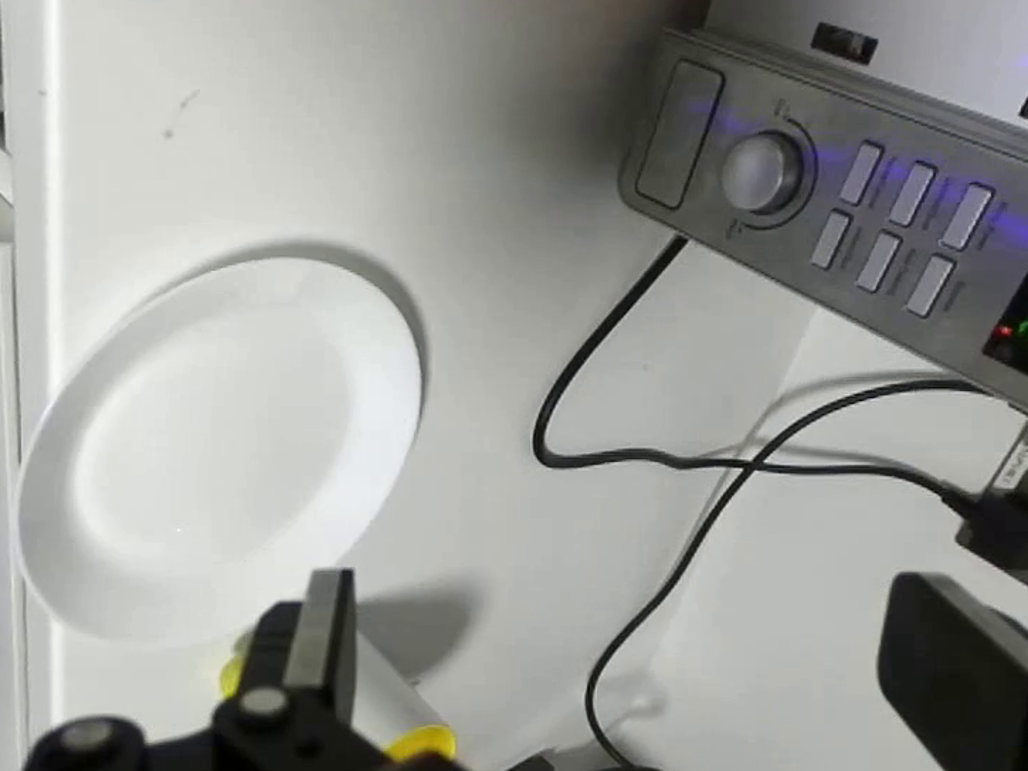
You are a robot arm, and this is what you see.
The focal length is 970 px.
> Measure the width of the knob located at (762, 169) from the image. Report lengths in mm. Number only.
32
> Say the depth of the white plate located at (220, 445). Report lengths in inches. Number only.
16.4
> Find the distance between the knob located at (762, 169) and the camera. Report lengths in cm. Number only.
39.8
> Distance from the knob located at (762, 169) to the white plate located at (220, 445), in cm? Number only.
25.4
